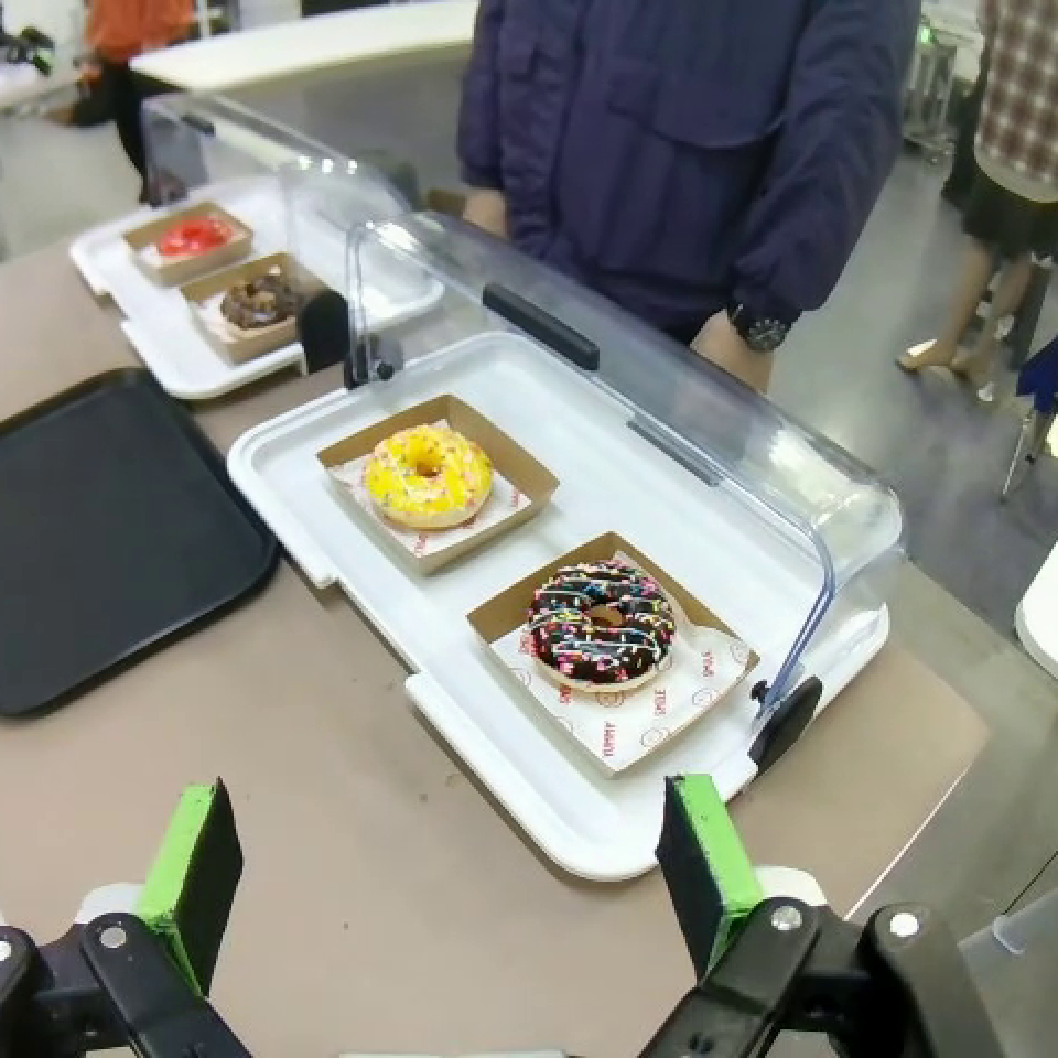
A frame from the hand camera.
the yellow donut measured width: 3.6 inches
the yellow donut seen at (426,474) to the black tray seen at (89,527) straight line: 11.0 inches
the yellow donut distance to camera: 23.4 inches
